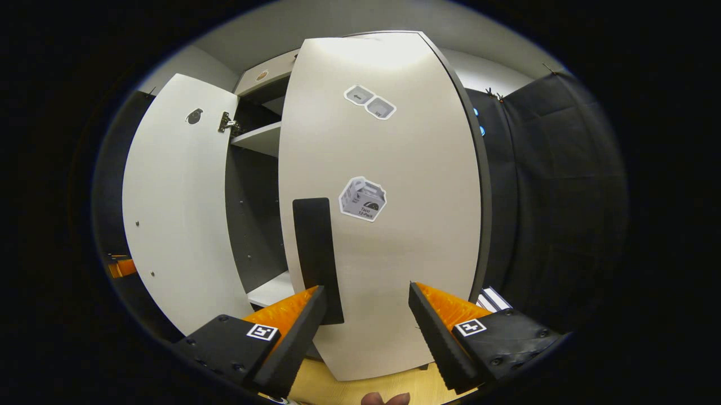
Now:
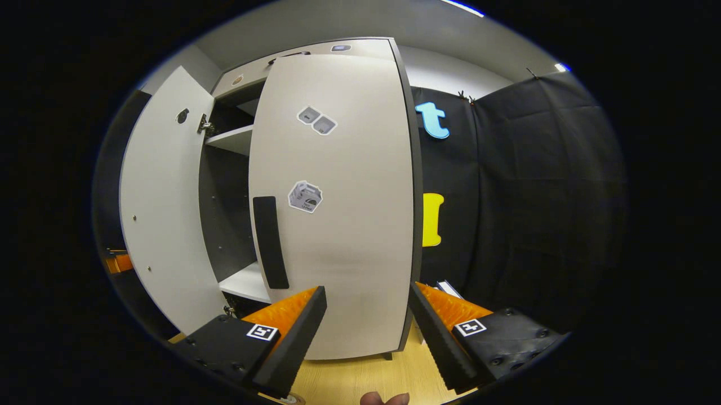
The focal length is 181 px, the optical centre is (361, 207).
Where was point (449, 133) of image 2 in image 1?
[485, 131]
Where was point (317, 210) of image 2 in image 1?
[378, 217]
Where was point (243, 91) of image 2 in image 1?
[269, 86]
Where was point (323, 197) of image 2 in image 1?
[386, 199]
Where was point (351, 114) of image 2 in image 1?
[408, 100]
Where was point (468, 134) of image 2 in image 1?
[502, 132]
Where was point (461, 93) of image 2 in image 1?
[488, 90]
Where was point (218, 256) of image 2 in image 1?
[247, 266]
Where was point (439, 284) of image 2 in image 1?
[484, 291]
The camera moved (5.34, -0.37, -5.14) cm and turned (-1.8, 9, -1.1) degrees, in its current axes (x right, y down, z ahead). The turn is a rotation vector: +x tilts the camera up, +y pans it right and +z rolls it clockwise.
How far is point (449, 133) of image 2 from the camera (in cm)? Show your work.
Same point in image 1: (485, 131)
Lens distortion: too large to triangulate
Depth ≈ 87.4 cm
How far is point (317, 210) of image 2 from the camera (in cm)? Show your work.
Same point in image 1: (378, 217)
Lens distortion: small
Without the rotation = (378, 217) rotated by (1.8, -9, 1.1) degrees = (349, 211)
Disparity in x = 349 − 317 = 32 px
Pixels from centre = 349 − 361 = -12 px
Depth = (focal length × move right − pixels from centre × move ahead) / disparity = (181 × 5.34 − (-12) × (-5.14)) / 32 = (966.54 − 61.68) / 32 = 904.86 / 32 = 28.3 cm
